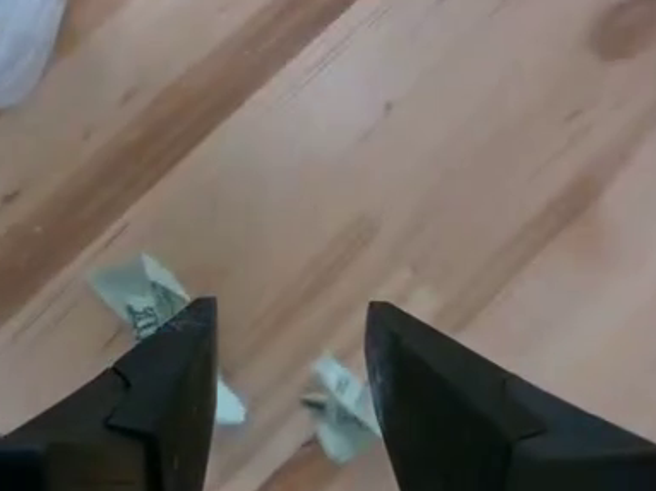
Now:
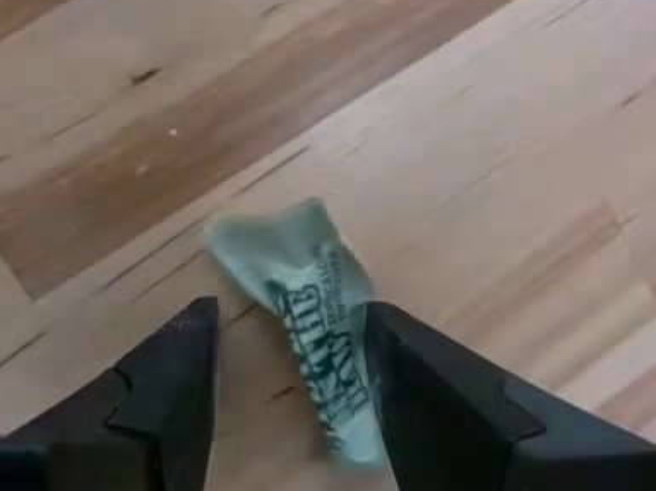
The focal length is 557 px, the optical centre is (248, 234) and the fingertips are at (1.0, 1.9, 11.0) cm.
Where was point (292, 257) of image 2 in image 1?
[138, 290]
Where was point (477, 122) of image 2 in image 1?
[248, 178]
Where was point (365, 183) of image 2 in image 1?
[177, 236]
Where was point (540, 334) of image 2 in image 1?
[330, 317]
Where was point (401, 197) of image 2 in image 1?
[204, 240]
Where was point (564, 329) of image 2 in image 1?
[347, 311]
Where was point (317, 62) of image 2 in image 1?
[127, 161]
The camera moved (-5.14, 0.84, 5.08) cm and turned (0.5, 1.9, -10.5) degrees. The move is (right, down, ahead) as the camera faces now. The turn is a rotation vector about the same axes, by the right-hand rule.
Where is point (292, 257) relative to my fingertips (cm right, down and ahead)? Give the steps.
Match in image 1: (138, 290)
Lens distortion: small
Without the rotation = (138, 290) rotated by (-0.5, -1.9, 10.5) degrees = (110, 272)
Shift in x = 110 - 292 = -182 px
Pixels from centre = 110 - 248 = -138 px
Depth = (focal length * move right - pixels from centre * move ahead) / shift = (557 * (-5.14) - (-138) * 5.08) / (-182) = (-2862.98 - (-701.04)) / (-182) = -2161.94 / (-182) = 11.9 cm
Right of the camera = (x - centre x) * depth / focal length = (292 - 248) * 11.9 / 557 = 0.9 cm
Down from the camera = (y - centre y) * depth / focal length = (257 - 234) * 11.9 / 557 = 0.5 cm
From the fingertips = (right, down, depth) - fingertips = (0.9, 0.5, 11.9) - (1.0, 1.9, 11.0) = (-0.1, -1.4, 0.9) cm
Between the fingers? maybe
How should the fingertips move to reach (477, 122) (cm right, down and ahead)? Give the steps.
Match in image 1: (248, 178)
Lens distortion: small
Without the rotation = (248, 178) rotated by (-0.5, -1.9, 10.5) degrees = (239, 182)
Shift in x = 239 - 477 = -238 px
Pixels from centre = 239 - 248 = -9 px
Depth = (focal length * move right - pixels from centre * move ahead) / shift = (557 * (-5.14) - (-9) * 5.08) / (-238) = (-2862.98 - (-45.72)) / (-238) = -2817.26 / (-238) = 11.8 cm
Right of the camera = (x - centre x) * depth / focal length = (477 - 248) * 11.8 / 557 = 4.9 cm
Down from the camera = (y - centre y) * depth / focal length = (122 - 234) * 11.8 / 557 = -2.4 cm
From the fingertips = (right, down, depth) - fingertips = (4.9, -2.4, 11.8) - (1.0, 1.9, 11.0) = (3.9, -4.3, 0.8) cm
Between the fingers? no
